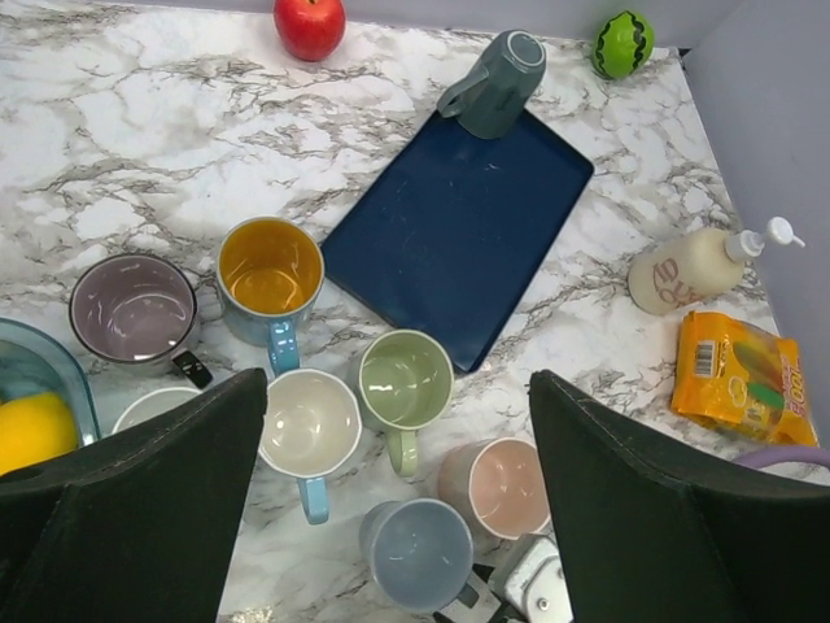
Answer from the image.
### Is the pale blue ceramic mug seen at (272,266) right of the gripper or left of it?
left

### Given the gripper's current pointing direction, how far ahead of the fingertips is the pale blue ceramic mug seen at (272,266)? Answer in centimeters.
25.7 centimeters

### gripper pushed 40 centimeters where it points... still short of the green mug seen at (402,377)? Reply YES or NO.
NO

